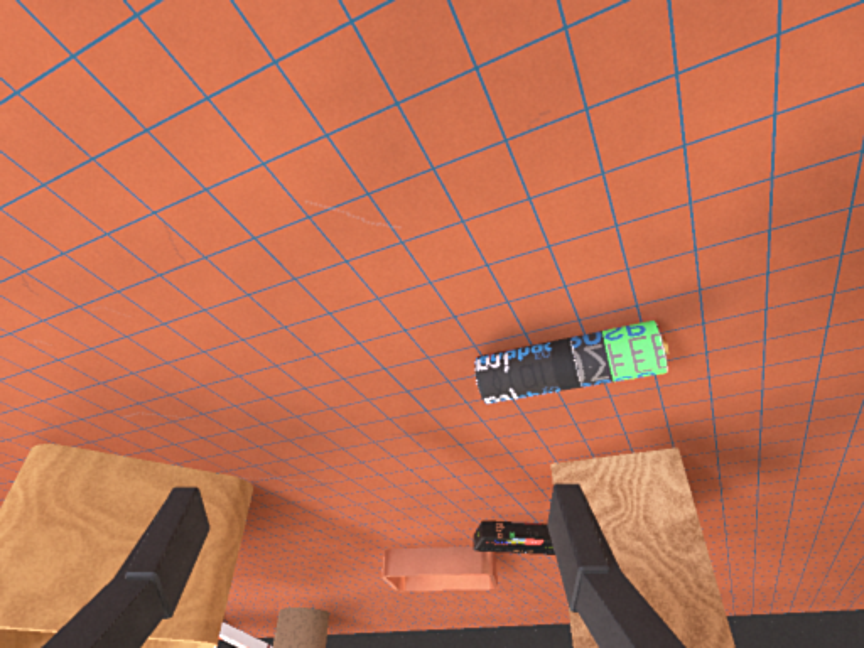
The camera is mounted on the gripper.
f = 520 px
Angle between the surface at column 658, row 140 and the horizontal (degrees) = 0
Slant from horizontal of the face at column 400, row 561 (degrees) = 90
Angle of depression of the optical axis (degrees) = 37
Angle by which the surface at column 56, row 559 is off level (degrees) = 90
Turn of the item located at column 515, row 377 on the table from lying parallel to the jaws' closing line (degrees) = 23
